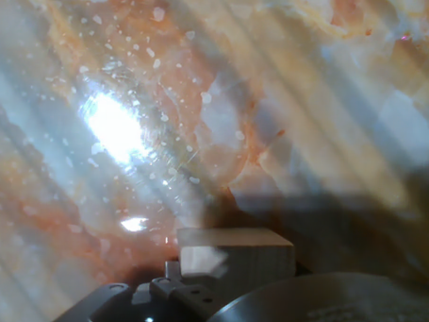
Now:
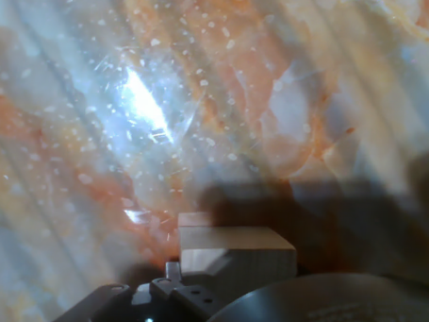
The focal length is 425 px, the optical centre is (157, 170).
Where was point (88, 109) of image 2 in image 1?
[25, 140]
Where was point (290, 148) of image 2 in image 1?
[227, 156]
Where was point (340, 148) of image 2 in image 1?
[274, 151]
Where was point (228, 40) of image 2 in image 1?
[154, 59]
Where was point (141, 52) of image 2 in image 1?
[72, 80]
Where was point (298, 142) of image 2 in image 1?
[233, 149]
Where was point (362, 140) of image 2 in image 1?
[295, 140]
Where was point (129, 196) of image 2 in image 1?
[76, 222]
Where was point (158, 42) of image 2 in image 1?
[87, 68]
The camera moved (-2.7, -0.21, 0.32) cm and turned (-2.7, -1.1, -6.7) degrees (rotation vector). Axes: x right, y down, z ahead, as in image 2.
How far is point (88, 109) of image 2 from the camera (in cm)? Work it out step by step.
Match in image 1: (25, 140)
Lens distortion: small
Without the rotation = (25, 140) rotated by (2.7, 1.1, 6.7) degrees = (39, 105)
Shift in x = 39 - 88 = -49 px
Pixels from centre = 39 - 157 = -118 px
Depth = (focal length * move right - pixels from centre * move ahead) / shift = (425 * (-2.7) - (-118) * 0.32) / (-49) = (-1147.5 - (-37.76)) / (-49) = -1109.74 / (-49) = 22.6 cm
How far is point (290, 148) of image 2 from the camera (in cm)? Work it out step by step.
Match in image 1: (227, 156)
Lens distortion: small
Without the rotation = (227, 156) rotated by (2.7, 1.1, 6.7) degrees = (238, 145)
Shift in x = 238 - 290 = -52 px
Pixels from centre = 238 - 157 = 81 px
Depth = (focal length * move right - pixels from centre * move ahead) / shift = (425 * (-2.7) - 81 * 0.32) / (-52) = (-1147.5 - 25.92) / (-52) = -1173.42 / (-52) = 22.6 cm
